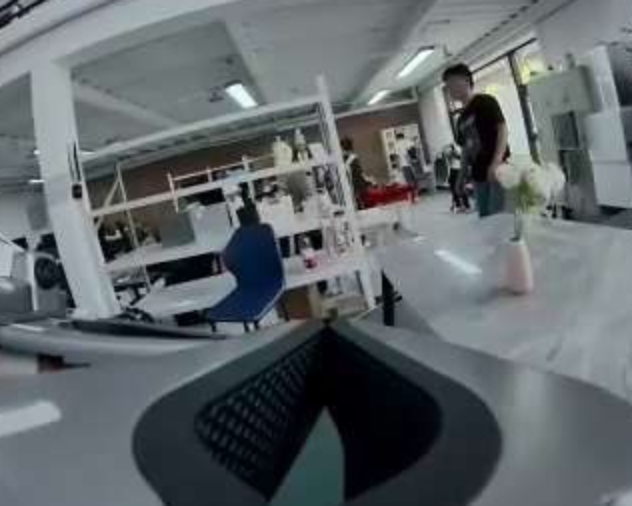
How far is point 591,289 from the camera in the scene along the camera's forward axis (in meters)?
0.522

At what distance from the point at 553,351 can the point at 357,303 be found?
6.150 feet

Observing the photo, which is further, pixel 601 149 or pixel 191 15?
pixel 601 149

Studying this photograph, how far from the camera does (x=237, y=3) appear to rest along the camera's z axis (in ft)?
5.142

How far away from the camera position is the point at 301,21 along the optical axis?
2.482m

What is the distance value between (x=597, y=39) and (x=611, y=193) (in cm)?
176.3

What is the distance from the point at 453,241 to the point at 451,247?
0.204 feet

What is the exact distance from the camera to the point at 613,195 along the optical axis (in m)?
2.317

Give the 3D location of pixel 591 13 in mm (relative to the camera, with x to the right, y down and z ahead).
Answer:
(3105, -2451, 1893)

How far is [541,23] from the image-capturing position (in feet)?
8.702

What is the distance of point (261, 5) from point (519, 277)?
7.324 feet

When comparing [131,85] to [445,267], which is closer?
[445,267]

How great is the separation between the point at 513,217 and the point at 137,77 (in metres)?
3.862

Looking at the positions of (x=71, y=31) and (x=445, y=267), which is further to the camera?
(x=71, y=31)

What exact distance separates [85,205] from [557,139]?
15.923 feet

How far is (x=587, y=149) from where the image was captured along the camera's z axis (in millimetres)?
2458

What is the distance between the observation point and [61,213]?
75.50 inches

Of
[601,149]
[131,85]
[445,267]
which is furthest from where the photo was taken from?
[131,85]

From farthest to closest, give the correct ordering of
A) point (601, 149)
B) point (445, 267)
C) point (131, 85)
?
1. point (131, 85)
2. point (601, 149)
3. point (445, 267)

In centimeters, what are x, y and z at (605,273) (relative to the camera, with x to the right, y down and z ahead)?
(65.5, 8.6, 54.5)

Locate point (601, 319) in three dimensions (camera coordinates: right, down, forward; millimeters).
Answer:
(509, 152, 438)

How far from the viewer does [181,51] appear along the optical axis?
8.291 feet

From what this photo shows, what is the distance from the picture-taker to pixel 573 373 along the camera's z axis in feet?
1.234
